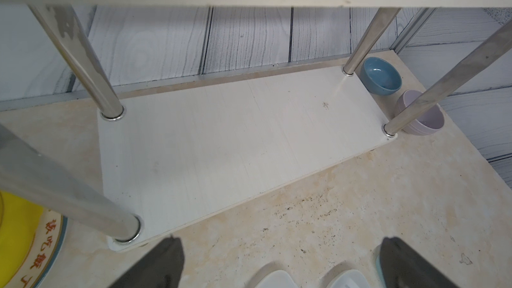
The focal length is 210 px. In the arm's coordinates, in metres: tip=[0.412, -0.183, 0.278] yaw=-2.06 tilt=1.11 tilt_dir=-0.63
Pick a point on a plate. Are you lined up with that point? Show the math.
Plate: at (47, 247)
Where the gripper would land, going straight down: (225, 272)
Offset right in the image ≈ -0.214 m
Offset up in the image ≈ 0.021 m
Image right, in the arm's axes = (cos(yaw), sin(yaw)) = (cos(-2.06), sin(-2.06)) = (-0.470, -0.883)
Image up, in the arm's axes = (-sin(yaw), cos(yaw)) = (0.883, -0.470)
Move = offset right × image right + offset up × image up = -0.214 × (-0.470, -0.883) + 0.021 × (0.883, -0.470) = (0.119, 0.179) m
New position = tip + move = (0.412, -0.183) + (0.119, 0.179) = (0.531, -0.004) m
Distance to move = √(0.119² + 0.179²) = 0.215 m
Lined up (within 0.02 m)? 0.215 ≥ 0.02, so no
